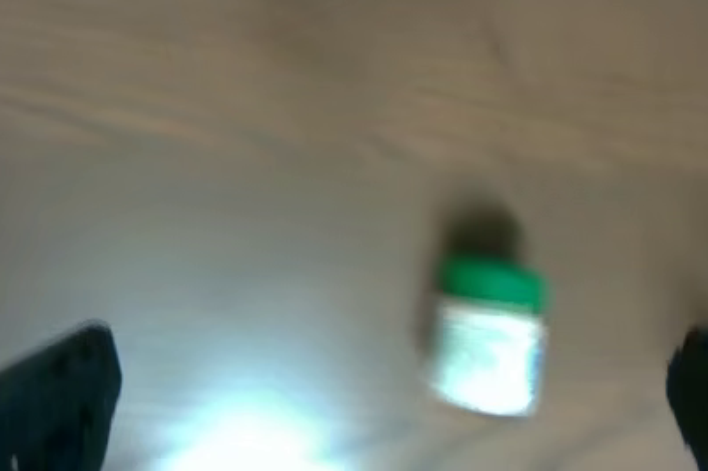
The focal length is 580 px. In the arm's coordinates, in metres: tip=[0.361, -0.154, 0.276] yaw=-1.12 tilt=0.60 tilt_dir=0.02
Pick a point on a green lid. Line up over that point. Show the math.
Green lid: pixel (486, 279)
Spot straight below the gripper: (264, 241)
Offset right in the image ≈ 0.131 m
Offset up in the image ≈ -0.021 m
Image right, in the arm's axes = (cos(yaw), sin(yaw)) = (cos(-1.12), sin(-1.12)) = (0.436, -0.900)
Image up, in the arm's axes = (-sin(yaw), cos(yaw)) = (0.900, 0.436)
Move = offset right · image right + offset up · image up = 0.131 · (0.436, -0.900) + (-0.021) · (0.900, 0.436) = (0.038, -0.127) m
New position = tip + move = (0.361, -0.154) + (0.038, -0.127) = (0.399, -0.281) m
Distance to move = √(0.038² + (-0.127)²) = 0.133 m
Lined up before moving (within 0.02 m)? 0.133 ≥ 0.02, so no
